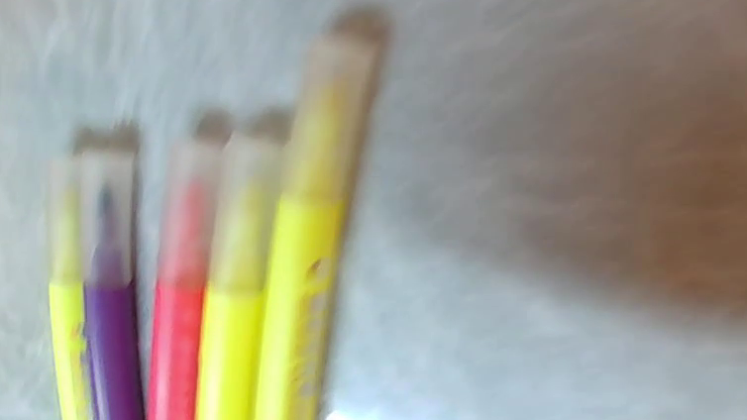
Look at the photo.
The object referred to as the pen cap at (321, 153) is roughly 3.8 centimetres long.
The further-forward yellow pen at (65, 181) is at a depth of 16.6 centimetres.
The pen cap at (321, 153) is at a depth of 15.3 centimetres.
